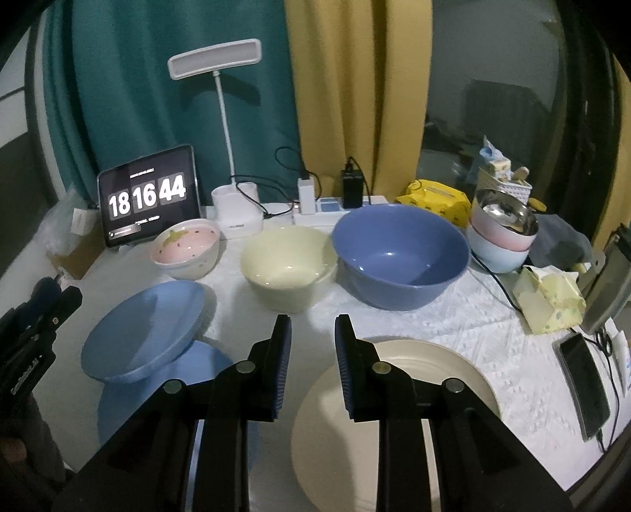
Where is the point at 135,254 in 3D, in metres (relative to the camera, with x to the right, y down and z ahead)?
(-0.366, -0.006, 0.404)

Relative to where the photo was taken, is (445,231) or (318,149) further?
(318,149)

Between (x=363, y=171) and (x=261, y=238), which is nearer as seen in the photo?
(x=261, y=238)

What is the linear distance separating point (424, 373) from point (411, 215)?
0.21 m

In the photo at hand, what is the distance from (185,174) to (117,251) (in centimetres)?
23.4

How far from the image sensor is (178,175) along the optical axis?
42.4cm

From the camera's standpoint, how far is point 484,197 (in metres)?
0.31

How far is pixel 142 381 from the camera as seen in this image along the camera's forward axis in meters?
0.20

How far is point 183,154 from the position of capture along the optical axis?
0.42 metres

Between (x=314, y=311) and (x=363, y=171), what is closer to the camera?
(x=314, y=311)

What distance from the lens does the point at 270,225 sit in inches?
18.20

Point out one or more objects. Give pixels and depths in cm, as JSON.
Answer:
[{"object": "tilted dish", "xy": [146, 331], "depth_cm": 25.3}]

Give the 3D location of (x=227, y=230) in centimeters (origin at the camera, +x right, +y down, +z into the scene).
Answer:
(-16.0, -4.9, 43.5)

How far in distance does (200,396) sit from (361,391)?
0.176ft

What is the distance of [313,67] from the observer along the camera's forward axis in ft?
1.03

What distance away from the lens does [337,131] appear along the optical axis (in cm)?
38.6

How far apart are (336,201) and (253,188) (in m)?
0.16

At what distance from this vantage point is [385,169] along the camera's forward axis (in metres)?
0.44
